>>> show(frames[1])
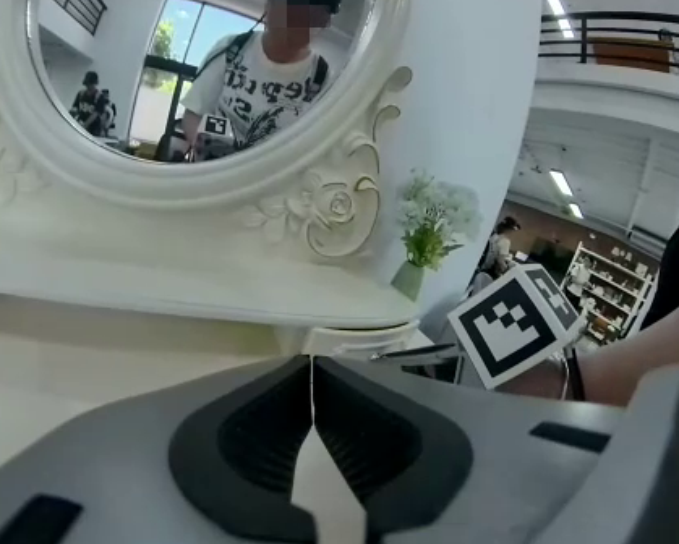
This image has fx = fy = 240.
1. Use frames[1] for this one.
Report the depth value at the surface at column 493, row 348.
0.164 metres.
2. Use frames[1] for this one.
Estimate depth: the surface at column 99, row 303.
0.153 metres.
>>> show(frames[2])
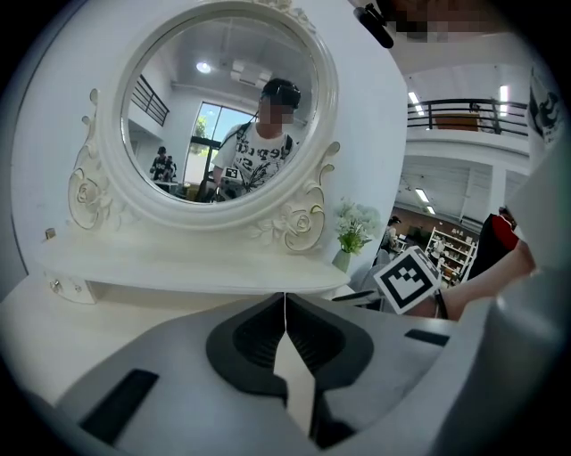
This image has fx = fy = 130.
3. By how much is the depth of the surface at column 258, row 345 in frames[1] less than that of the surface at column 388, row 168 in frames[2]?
0.223 metres.
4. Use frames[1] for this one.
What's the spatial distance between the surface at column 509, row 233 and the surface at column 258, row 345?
3.597 metres.
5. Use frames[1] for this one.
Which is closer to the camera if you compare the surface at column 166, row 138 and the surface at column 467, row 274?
The surface at column 166, row 138.
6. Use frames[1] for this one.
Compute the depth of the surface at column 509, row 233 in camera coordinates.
2.948 metres.
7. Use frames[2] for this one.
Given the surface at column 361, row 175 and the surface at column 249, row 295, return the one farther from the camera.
The surface at column 361, row 175.
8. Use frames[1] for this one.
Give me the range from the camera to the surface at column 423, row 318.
0.755 metres.
